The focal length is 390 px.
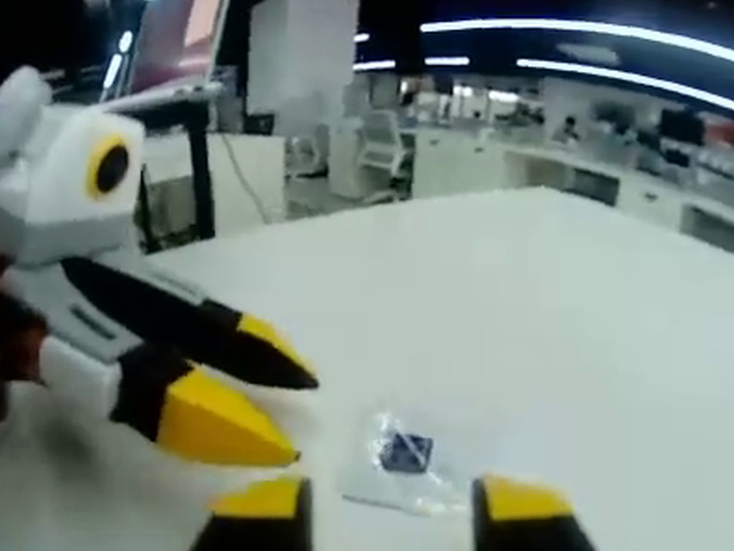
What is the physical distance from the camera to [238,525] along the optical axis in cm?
7.6

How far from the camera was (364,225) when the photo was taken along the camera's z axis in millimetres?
524

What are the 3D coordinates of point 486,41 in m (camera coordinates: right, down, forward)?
(1.500, -3.132, 4.300)

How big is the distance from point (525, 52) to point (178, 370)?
5.361 meters

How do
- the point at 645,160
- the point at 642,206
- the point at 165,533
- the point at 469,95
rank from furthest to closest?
the point at 469,95
the point at 645,160
the point at 642,206
the point at 165,533

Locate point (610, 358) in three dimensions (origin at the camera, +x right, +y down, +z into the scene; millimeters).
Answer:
(184, 60, 248)

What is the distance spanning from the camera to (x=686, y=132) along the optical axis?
3.299 m

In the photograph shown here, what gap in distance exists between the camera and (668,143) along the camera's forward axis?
11.523 ft

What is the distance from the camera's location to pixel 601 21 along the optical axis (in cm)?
318.9

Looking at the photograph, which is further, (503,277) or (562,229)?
(562,229)

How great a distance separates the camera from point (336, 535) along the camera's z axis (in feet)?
0.438

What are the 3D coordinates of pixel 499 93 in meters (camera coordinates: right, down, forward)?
(1.672, -2.413, 4.481)

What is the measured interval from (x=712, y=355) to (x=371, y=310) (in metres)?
0.323

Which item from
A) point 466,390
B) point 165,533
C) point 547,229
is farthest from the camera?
point 547,229

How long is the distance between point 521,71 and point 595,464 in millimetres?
5243

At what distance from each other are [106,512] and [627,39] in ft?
17.833

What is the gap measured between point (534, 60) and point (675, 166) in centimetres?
220.2

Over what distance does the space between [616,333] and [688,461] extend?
0.148 meters

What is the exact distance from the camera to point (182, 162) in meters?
1.699

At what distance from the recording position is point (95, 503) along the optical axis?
0.421ft

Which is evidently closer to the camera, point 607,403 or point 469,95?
point 607,403

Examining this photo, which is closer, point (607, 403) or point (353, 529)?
point (353, 529)

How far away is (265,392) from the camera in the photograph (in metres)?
0.216
